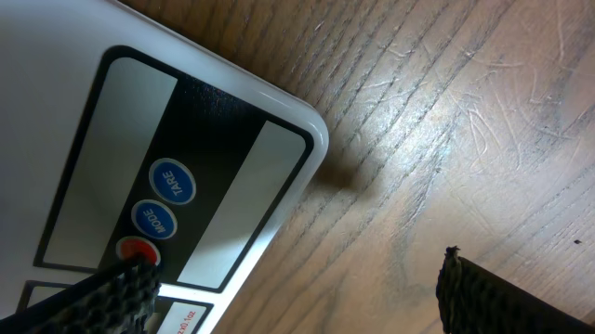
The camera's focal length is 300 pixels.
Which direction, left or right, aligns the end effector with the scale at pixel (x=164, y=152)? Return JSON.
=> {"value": "left"}
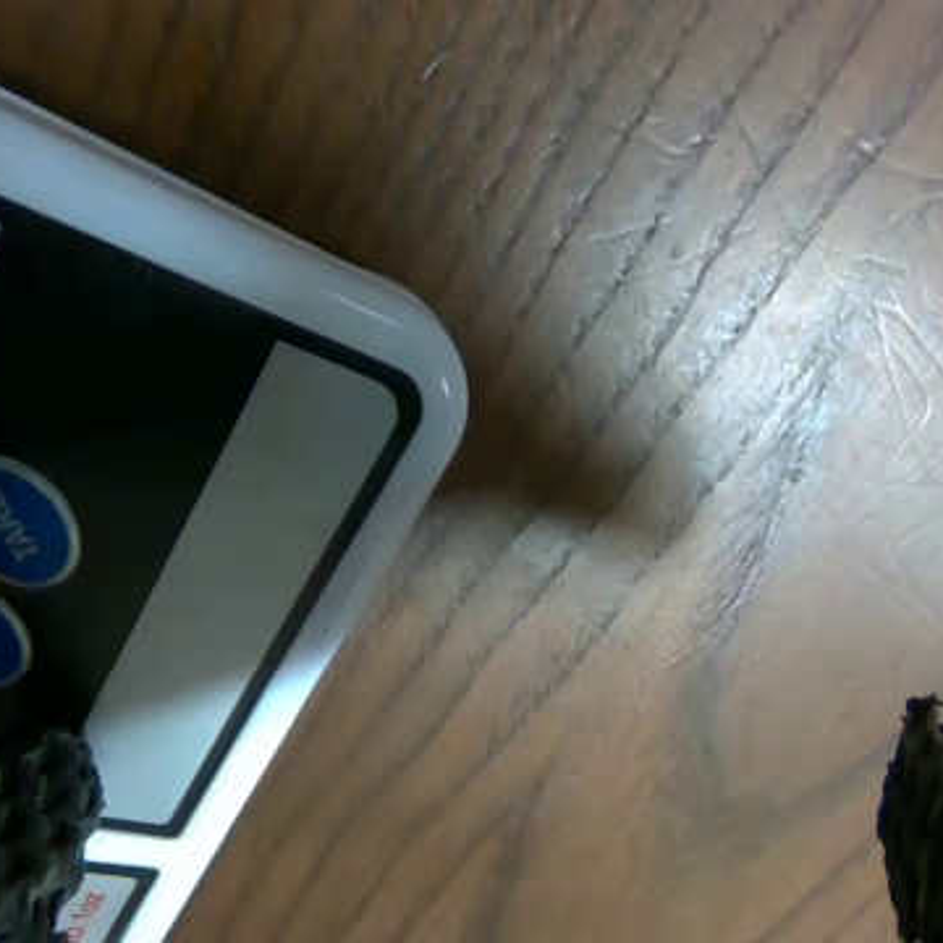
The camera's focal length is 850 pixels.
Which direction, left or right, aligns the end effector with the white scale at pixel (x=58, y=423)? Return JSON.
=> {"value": "left"}
